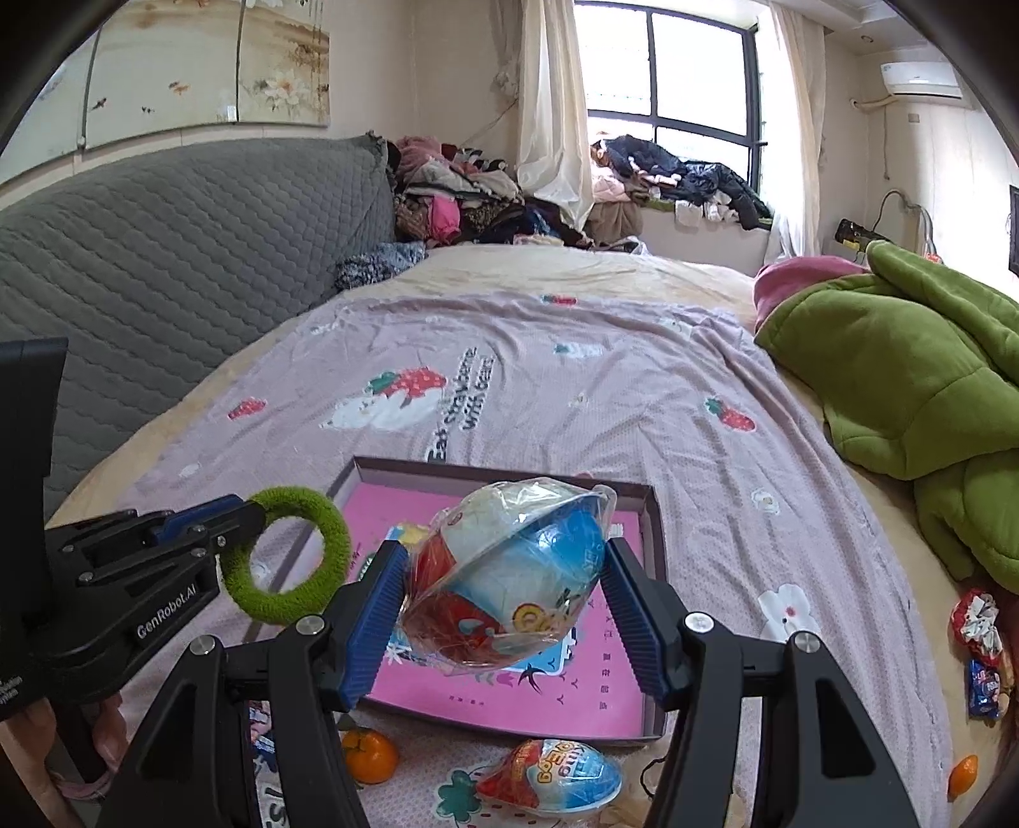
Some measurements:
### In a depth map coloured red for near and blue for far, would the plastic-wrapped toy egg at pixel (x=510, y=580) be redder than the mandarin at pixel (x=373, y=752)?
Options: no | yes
yes

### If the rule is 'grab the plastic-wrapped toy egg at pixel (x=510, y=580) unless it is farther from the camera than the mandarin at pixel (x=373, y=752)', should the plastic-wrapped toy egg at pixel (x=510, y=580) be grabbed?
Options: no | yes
yes

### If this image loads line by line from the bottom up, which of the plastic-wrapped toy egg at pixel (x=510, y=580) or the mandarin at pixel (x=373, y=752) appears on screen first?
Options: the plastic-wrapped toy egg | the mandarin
the mandarin

